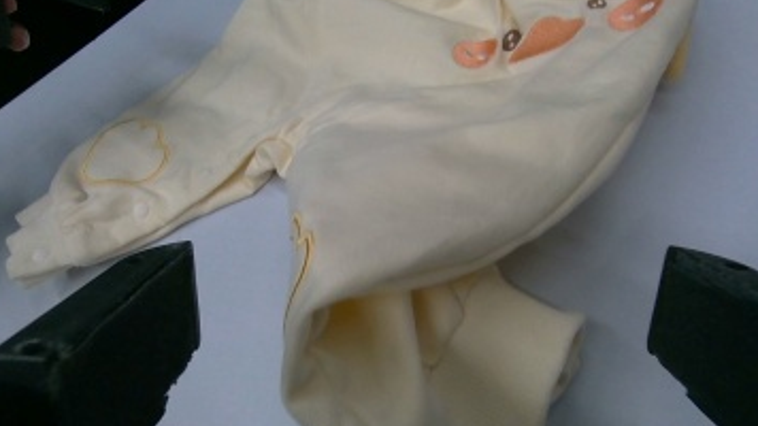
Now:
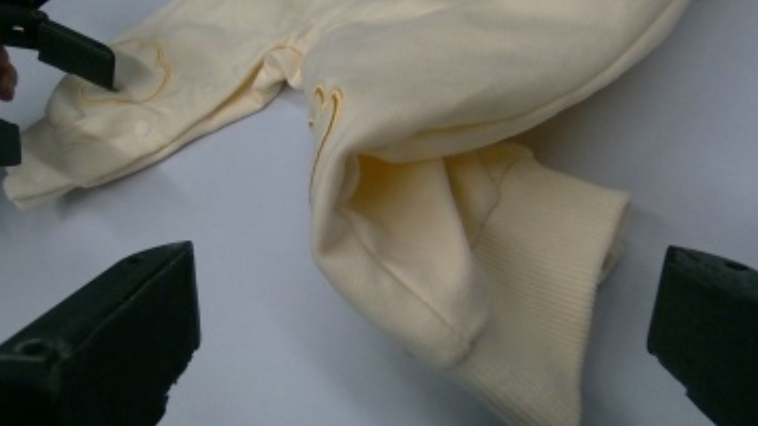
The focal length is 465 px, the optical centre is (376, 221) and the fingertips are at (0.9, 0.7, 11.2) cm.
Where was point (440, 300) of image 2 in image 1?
out of view
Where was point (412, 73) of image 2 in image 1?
[376, 222]
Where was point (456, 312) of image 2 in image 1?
out of view
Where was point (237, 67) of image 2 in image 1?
[231, 153]
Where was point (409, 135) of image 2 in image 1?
[372, 285]
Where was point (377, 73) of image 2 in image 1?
[347, 218]
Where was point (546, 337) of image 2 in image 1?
out of view
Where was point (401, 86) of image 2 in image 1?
[366, 237]
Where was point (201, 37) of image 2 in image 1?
[200, 118]
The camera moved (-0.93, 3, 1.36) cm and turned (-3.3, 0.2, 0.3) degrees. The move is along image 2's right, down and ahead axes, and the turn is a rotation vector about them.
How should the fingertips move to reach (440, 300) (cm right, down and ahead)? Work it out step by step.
Match in image 1: out of view, so can't triangulate
Estimated depth ≈ 10.4 cm
Right of the camera = (x − centre x) × depth ÷ focal length = (440 − 376) × 10.4 ÷ 465 = 1.4 cm
Down from the camera = (y − centre y) × depth ÷ focal length = (300 − 221) × 10.4 ÷ 465 = 1.8 cm
Offset = (right, down, depth) − fingertips = (1.4, 1.8, 10.4) − (0.9, 0.7, 11.2) = (0.5, 1.1, -0.8) cm
Would closing now pinch that exact spot? yes
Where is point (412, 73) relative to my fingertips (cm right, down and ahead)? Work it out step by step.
Match in image 1: (376, 222)
Lens distortion: small
With the camera's turn undone = (376, 222) rotated by (3.3, -0.2, -0.3) degrees = (374, 195)
Shift in y = 195 − 73 = 122 px
Pixels from centre = 195 − 221 = -26 px
Depth = (focal length × move down − pixels from centre × move ahead) ÷ shift = (465 × 3 − (-26) × 1.36) ÷ 122 = (1395 − (-35.36)) ÷ 122 = 1430.36 ÷ 122 = 11.7 cm
Right of the camera = (x − centre x) × depth ÷ focal length = (412 − 376) × 11.7 ÷ 465 = 0.9 cm
Down from the camera = (y − centre y) × depth ÷ focal length = (73 − 221) × 11.7 ÷ 465 = -3.7 cm
Offset = (right, down, depth) − fingertips = (0.9, -3.7, 11.7) − (0.9, 0.7, 11.2) = (0.0, -4.4, 0.5) cm
Would closing now pinch that exact spot? no
